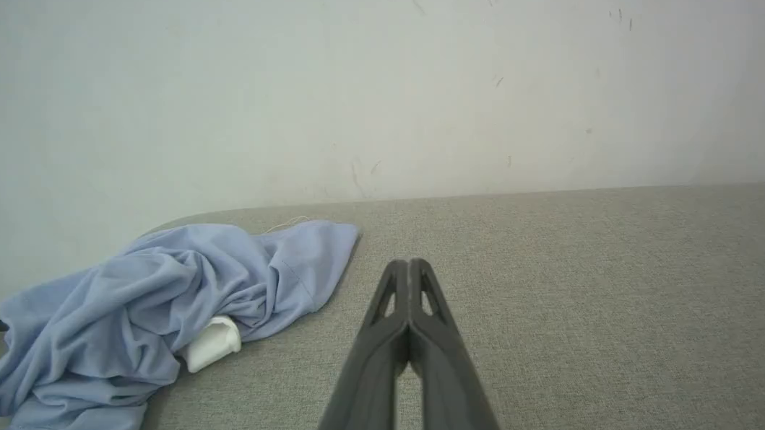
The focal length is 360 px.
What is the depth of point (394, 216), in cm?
43.8
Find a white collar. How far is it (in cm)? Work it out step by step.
Pixel: (212, 343)
Edge pixels: (182, 356), (237, 328)
Size in the image = sqrt((237 - 182)**2 + (356 - 328)**2) = 62 px
Actual size ~ 4.4 cm
Depth = focal length * actual size / size in the image = 360 * 4.4 / 62 = 25.5 cm
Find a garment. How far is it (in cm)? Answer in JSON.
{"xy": [141, 314], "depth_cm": 23.6}
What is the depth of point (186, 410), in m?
0.238
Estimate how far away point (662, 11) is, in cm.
48.3
